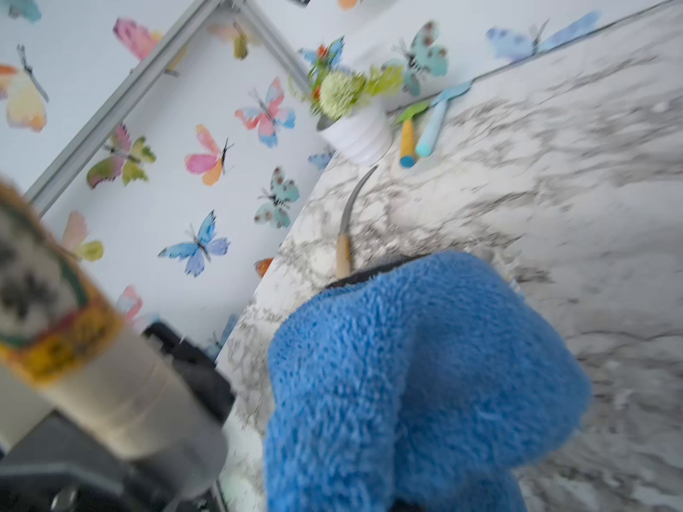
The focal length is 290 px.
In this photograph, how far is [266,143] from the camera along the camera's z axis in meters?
0.704

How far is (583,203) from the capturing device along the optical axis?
272 mm

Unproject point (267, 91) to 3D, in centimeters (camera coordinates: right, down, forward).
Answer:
(-18.0, -37.3, 68.9)

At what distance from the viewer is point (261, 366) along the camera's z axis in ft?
1.602

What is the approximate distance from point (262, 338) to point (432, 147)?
42.9 cm

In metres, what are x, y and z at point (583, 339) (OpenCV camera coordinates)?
(0.184, 0.059, 0.222)

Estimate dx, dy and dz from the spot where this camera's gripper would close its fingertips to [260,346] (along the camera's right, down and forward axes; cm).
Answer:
(-14.8, 10.4, 42.6)

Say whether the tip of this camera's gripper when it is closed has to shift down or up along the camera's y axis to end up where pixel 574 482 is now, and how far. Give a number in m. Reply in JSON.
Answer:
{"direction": "down", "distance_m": 0.087}

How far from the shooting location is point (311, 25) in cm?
60.5

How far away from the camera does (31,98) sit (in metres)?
0.467

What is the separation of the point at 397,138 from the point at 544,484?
0.517 meters

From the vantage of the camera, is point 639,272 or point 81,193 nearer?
point 639,272

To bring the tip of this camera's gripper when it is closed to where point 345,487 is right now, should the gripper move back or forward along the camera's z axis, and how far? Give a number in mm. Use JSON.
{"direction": "back", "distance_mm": 44}

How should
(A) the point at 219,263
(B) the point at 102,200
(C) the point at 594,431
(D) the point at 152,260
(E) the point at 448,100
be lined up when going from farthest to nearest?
(A) the point at 219,263
(D) the point at 152,260
(B) the point at 102,200
(E) the point at 448,100
(C) the point at 594,431

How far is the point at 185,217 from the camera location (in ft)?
2.026

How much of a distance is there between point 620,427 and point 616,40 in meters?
0.399

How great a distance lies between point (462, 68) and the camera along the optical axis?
1.726 feet

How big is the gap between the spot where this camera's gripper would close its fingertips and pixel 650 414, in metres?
0.216

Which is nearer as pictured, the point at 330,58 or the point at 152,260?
the point at 330,58

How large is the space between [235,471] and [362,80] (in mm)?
588

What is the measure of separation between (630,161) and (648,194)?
0.133ft

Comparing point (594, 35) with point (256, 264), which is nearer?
point (594, 35)

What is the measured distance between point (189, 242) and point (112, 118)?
0.247 metres

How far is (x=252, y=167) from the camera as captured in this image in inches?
27.24

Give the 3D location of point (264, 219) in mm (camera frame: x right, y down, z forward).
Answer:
(-196, -87, 719)

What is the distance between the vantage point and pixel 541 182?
312mm

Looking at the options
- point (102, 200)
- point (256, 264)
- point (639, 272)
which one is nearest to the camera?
point (639, 272)
